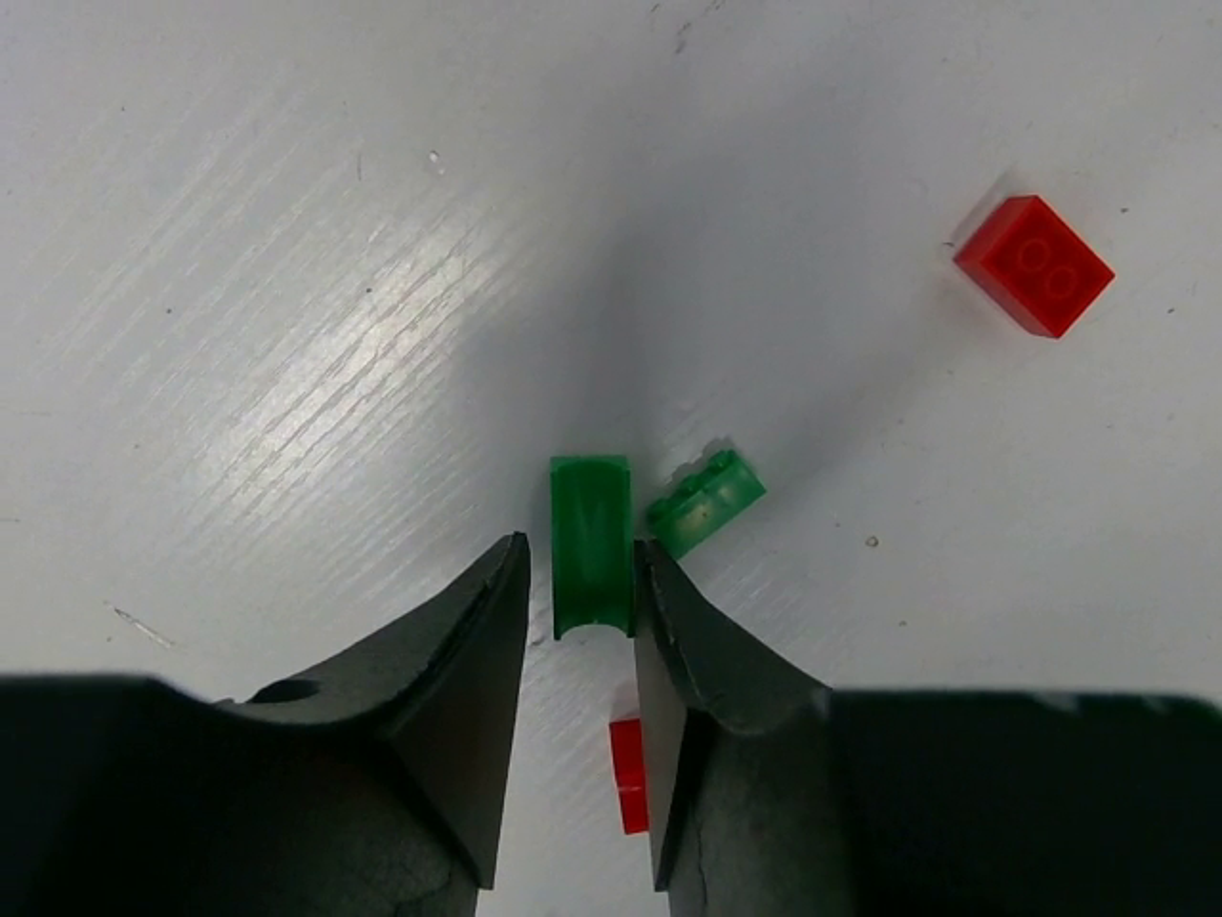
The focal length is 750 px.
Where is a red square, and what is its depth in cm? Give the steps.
Location: (1024, 256)
Opposite edges: (986, 220), (1084, 311)
Size in the image = sqrt((1084 - 986)**2 + (311 - 220)**2) = 134 px
Actual size ~ 2.6 cm
Depth = focal length * actual size / size in the image = 750 * 2.6 / 134 = 14.6 cm
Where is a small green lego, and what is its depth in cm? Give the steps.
Location: (718, 491)
Opposite edges: (683, 479), (719, 526)
Size in the image = sqrt((719 - 683)**2 + (526 - 479)**2) = 59 px
Actual size ~ 1.2 cm
Depth = focal length * actual size / size in the image = 750 * 1.2 / 59 = 15.3 cm
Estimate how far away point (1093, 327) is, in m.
0.15
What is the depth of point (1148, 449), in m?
0.16
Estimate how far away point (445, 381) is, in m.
0.15
